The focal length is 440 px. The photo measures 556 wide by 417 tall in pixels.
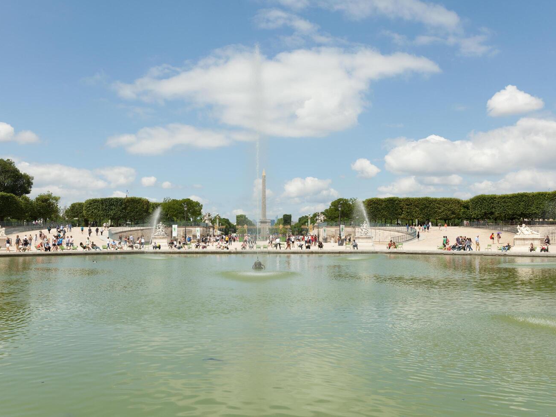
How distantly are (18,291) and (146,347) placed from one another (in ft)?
29.1

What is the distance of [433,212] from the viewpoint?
2496 inches

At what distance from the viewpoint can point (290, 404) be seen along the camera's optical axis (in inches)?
228

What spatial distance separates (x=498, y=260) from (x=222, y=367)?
24.8m

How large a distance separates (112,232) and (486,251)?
39.7 metres

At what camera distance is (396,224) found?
65.7m

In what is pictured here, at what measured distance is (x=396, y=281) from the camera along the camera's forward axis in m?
17.3

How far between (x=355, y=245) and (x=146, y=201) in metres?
47.5

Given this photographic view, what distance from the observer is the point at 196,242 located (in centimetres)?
4767

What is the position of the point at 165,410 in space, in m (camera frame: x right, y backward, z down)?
(-1.43, -5.52, 2.56)

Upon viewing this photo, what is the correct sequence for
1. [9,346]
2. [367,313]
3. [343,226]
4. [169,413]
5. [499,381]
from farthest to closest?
[343,226] → [367,313] → [9,346] → [499,381] → [169,413]

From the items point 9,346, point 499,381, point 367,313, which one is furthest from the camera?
point 367,313

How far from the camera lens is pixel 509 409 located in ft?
18.3

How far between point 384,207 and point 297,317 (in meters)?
56.7

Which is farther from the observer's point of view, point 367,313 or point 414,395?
point 367,313

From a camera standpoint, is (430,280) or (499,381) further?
(430,280)

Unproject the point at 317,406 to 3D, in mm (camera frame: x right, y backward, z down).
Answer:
(508, -5710, 2578)

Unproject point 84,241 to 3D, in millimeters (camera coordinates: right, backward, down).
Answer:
(-20361, -45569, 3426)

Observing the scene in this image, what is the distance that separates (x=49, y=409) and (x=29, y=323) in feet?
17.3

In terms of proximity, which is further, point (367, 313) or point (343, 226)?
point (343, 226)

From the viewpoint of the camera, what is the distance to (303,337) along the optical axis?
8871 millimetres

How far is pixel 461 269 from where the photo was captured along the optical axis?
71.5 ft

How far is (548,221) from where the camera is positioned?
5003 centimetres
